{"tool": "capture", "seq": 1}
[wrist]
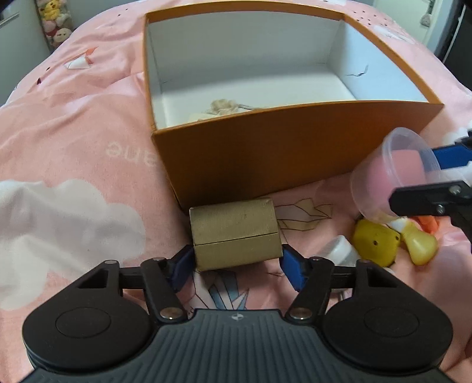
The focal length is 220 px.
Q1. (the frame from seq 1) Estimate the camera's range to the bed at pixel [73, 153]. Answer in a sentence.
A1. Its depth is about 141 mm.

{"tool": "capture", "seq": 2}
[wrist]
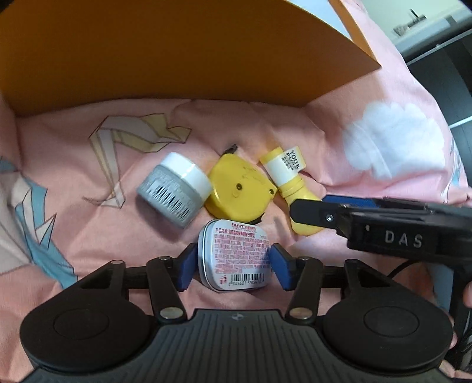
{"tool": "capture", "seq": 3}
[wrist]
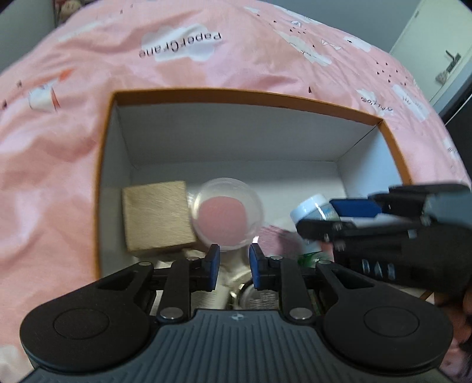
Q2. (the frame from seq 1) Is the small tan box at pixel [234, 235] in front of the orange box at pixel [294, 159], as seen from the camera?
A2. yes

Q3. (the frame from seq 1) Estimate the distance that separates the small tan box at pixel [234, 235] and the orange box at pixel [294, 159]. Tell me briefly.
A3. 74 mm or so.

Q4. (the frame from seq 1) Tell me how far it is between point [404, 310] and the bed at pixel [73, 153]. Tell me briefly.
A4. About 220 mm.

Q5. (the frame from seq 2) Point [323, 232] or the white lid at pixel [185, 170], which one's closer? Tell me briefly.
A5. The white lid at pixel [185, 170], I think.

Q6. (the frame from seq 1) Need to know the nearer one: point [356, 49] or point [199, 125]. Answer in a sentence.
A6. Point [199, 125] is the nearer one.

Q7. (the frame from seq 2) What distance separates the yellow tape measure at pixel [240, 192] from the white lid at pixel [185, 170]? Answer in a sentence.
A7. The distance is about 53 mm.

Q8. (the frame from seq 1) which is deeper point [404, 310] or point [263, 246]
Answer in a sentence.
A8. Point [263, 246], it's more distant.

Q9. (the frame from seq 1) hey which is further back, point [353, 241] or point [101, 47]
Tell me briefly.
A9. Point [101, 47], I'd say.

